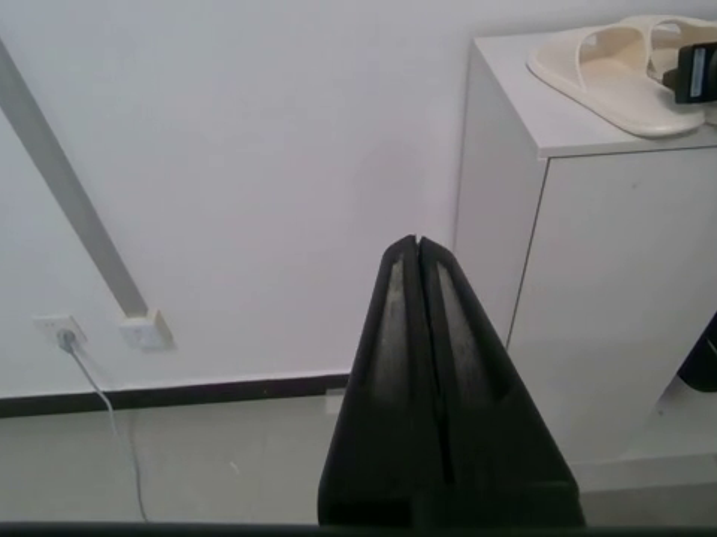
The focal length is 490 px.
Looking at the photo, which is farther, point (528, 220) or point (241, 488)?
point (241, 488)

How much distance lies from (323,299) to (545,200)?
0.470m

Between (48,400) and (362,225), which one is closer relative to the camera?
(362,225)

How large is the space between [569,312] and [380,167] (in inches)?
11.25

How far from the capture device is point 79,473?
874 millimetres

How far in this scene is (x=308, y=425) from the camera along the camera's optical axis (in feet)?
2.948

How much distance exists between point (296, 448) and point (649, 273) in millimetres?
664

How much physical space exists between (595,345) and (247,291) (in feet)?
1.588

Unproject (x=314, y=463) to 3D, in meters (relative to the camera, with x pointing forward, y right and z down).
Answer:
(0.845, -0.074, 0.335)

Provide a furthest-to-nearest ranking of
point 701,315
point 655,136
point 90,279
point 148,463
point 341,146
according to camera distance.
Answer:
point 148,463
point 90,279
point 341,146
point 701,315
point 655,136

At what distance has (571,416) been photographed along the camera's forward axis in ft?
1.900

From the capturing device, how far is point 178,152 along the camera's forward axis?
0.580m

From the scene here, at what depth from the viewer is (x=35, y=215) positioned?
2.092 ft

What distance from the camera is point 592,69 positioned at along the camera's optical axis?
0.390m

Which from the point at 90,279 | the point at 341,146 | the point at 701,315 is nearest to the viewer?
the point at 701,315

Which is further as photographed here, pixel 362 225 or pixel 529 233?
pixel 362 225

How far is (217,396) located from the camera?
3.030ft

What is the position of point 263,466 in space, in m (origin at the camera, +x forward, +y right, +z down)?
(0.854, -0.163, 0.342)

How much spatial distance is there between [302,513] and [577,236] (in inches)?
25.67

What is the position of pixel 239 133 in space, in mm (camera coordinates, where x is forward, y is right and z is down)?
(566, -133, -153)

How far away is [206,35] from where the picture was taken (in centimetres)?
49.3

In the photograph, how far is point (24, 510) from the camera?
837mm

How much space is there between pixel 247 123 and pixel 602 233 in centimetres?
38.8
